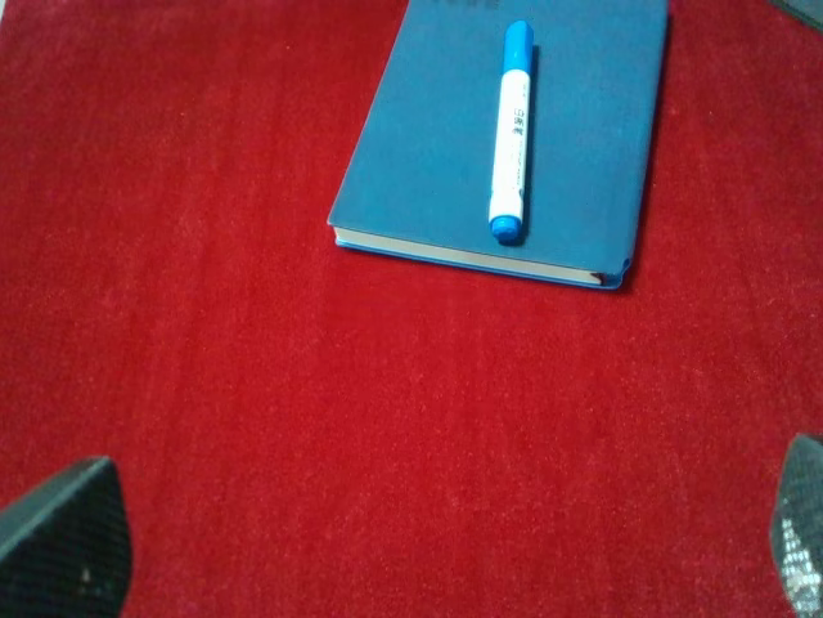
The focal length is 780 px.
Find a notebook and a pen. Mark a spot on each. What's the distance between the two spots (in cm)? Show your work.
Notebook: pixel (416, 189), depth ≈ 41.6 cm
Pen: pixel (516, 84), depth ≈ 42.8 cm
Gap across the image ≈ 8.1 cm
Depth gap = 42.8 − 41.6 = 1.2 cm
Distance = √(gap across the image² + depth gap²) = √(8.1² + 1.2²) = 8.2 cm
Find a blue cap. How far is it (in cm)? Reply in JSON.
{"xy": [518, 45], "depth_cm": 44.1}
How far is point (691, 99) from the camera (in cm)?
45.2
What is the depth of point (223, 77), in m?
0.498
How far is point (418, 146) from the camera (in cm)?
43.0
